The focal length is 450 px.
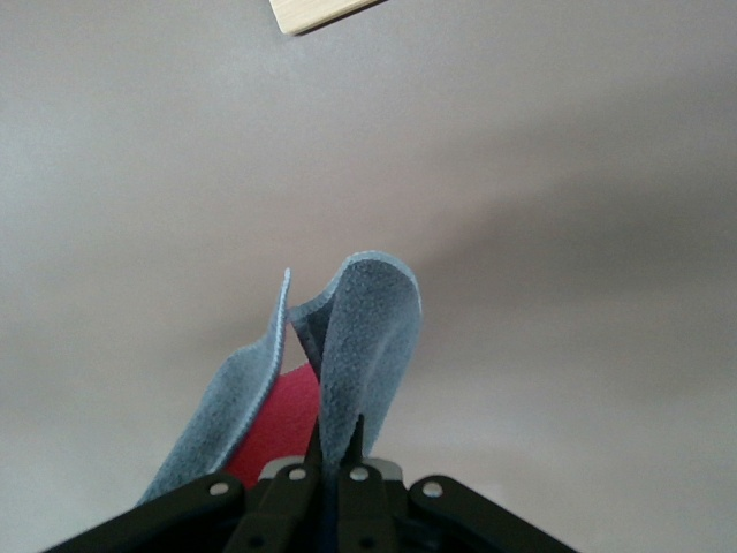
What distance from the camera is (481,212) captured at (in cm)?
39.8

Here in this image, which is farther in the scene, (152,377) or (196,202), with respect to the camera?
(152,377)

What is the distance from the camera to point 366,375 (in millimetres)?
142

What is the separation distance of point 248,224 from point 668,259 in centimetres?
39.0

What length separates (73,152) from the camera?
1.471 feet

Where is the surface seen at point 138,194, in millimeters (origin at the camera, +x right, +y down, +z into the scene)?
(-239, -86, 455)

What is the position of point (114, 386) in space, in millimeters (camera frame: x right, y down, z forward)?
(-340, 143, 586)

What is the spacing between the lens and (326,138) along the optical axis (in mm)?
396

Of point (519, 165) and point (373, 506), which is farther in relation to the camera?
point (519, 165)

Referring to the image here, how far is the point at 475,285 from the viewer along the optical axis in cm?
43.0

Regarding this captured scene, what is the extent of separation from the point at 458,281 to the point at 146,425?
0.476m

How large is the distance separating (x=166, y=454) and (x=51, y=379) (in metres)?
0.186

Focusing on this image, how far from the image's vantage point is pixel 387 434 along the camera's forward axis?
0.535 meters

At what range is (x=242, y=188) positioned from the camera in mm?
431

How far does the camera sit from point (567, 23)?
1.070 ft

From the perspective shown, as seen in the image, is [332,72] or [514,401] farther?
[514,401]

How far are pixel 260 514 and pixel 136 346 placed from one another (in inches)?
20.66

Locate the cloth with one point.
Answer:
(369, 334)
